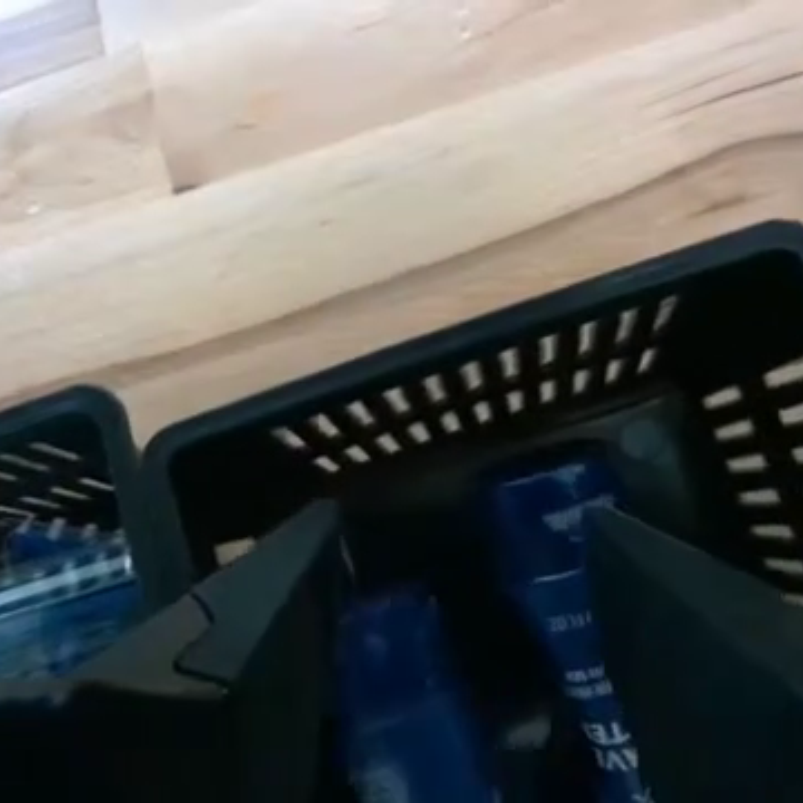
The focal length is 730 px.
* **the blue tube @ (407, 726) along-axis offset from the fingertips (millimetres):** 7
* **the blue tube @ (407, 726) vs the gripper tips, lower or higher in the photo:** lower
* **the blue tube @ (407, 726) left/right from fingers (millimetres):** left: 8
